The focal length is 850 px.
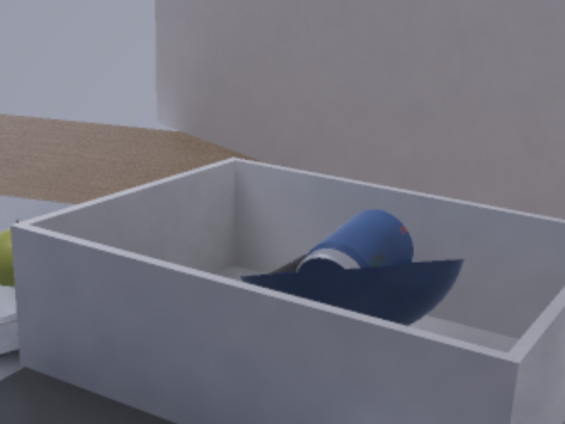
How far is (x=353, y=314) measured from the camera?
0.52m

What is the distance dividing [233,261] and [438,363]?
1.512ft

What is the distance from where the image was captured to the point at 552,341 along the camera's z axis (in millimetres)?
534

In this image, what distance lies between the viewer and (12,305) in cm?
72.5

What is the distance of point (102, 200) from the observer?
737 mm

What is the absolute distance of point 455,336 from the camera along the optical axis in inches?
30.45

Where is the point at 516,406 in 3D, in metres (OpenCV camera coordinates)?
(0.135, 0.112, 0.481)

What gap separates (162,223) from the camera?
2.655 feet

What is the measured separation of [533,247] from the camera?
74.6cm

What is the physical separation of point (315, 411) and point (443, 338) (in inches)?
4.18

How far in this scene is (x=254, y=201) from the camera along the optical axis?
895mm

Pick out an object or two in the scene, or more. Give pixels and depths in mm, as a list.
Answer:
- bowl (371,288): 597 mm

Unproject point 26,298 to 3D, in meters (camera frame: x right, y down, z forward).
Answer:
(-0.201, 0.068, 0.672)
